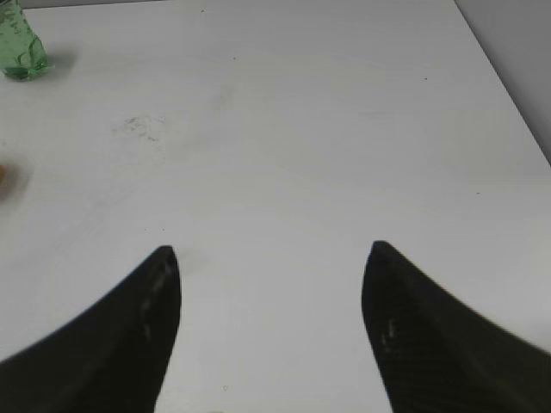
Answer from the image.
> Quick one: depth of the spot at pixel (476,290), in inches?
Close to 13.8 in.
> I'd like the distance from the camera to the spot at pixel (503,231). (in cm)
38.3 cm, roughly.
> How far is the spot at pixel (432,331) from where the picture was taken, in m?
0.081 m.
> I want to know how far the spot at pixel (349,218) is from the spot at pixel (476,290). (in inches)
They're about 4.7 in apart.
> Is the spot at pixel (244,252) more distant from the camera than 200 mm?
Yes.
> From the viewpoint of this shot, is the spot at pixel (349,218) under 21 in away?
Yes.
